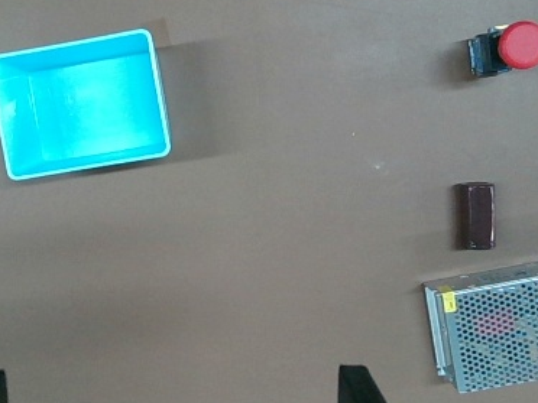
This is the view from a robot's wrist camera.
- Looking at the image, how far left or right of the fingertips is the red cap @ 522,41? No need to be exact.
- Looks like 26 centimeters to the right.
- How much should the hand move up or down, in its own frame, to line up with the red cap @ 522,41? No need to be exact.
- Move 14 centimeters up.
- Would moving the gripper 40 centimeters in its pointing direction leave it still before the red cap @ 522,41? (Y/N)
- N
